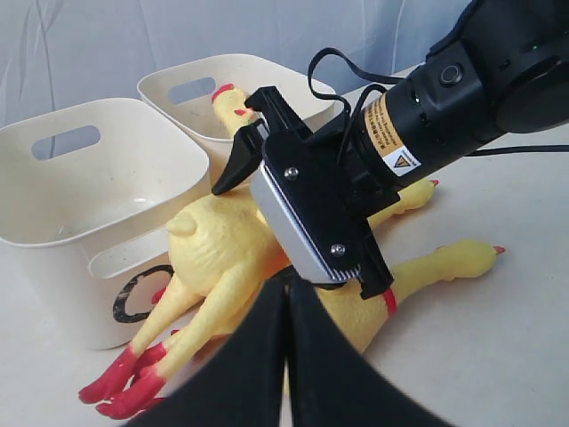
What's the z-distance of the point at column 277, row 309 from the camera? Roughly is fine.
10 centimetres
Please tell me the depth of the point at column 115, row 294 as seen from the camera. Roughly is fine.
37 centimetres
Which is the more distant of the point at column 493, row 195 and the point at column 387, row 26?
the point at column 387, row 26
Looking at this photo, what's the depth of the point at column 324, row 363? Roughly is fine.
8 centimetres
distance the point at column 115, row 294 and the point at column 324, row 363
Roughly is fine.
33 centimetres
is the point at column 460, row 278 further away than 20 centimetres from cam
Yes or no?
yes
